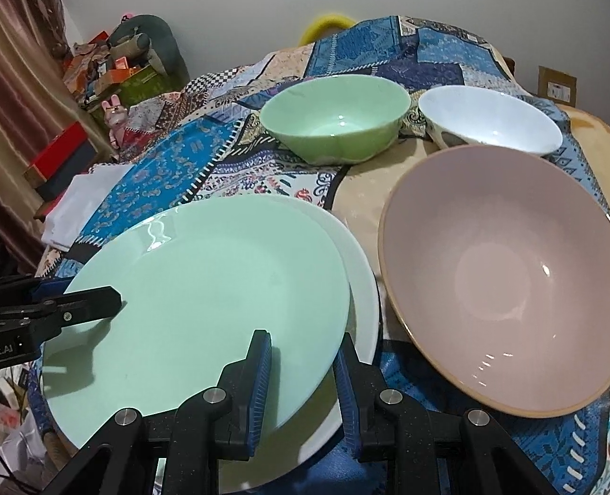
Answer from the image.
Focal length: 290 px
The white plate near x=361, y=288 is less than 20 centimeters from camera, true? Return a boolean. True
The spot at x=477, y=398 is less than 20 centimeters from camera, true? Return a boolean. True
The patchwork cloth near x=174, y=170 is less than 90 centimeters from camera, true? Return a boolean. True
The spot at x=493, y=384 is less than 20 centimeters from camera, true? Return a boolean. True
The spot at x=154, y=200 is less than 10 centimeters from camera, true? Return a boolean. False
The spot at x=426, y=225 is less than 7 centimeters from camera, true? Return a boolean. False
